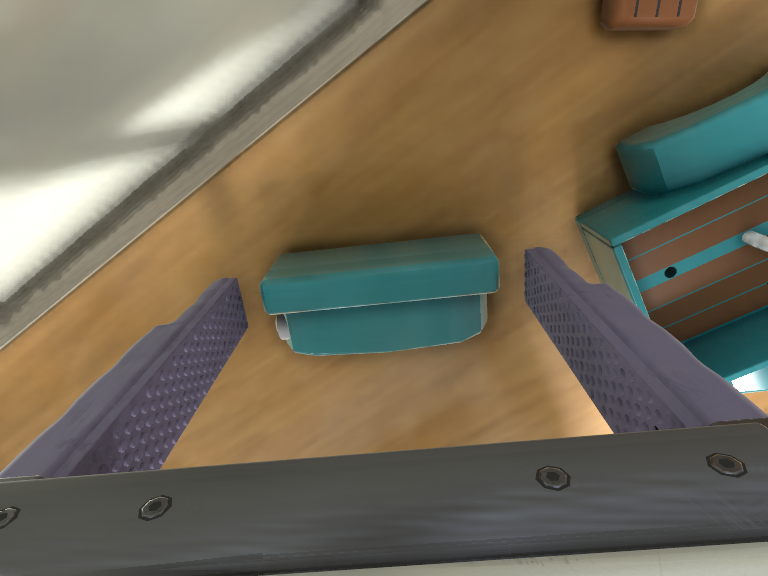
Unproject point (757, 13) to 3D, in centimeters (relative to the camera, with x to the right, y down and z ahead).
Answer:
(15.1, -11.1, 19.4)

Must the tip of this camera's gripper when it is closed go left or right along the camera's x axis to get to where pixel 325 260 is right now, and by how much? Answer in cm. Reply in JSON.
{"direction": "left", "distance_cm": 2.5}

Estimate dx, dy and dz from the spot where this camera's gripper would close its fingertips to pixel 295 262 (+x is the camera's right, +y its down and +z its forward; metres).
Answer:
(-0.039, -0.012, 0.008)

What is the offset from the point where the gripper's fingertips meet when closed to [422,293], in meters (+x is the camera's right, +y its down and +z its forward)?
(0.017, 0.002, -0.011)

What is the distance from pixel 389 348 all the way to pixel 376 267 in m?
0.040

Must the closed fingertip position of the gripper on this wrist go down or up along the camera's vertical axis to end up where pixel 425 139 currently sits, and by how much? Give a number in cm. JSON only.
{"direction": "up", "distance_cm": 6.6}

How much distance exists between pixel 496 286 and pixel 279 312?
0.091 meters

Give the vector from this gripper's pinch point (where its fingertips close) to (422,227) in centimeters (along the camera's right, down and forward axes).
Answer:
(1.9, -2.9, 2.0)

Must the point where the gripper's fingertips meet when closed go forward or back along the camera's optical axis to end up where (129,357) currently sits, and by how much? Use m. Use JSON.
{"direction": "back", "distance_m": 0.064}

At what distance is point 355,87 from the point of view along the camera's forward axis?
0.676 feet

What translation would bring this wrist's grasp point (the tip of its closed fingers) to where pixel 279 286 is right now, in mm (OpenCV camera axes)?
(-42, -1, -11)

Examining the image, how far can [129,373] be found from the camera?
13.4 centimetres

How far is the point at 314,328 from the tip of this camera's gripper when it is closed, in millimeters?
36

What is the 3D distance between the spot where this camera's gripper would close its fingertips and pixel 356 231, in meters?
0.037

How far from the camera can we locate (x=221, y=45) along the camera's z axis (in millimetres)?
145

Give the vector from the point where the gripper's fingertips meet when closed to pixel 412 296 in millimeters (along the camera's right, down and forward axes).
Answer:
(13, 3, -10)

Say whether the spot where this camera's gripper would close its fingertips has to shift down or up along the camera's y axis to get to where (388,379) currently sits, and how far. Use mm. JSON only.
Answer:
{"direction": "down", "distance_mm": 49}

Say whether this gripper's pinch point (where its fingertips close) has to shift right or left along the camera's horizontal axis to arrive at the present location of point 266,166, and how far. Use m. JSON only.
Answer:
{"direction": "left", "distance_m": 0.053}

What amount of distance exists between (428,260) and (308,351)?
0.071 m

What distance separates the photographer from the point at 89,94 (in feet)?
0.370
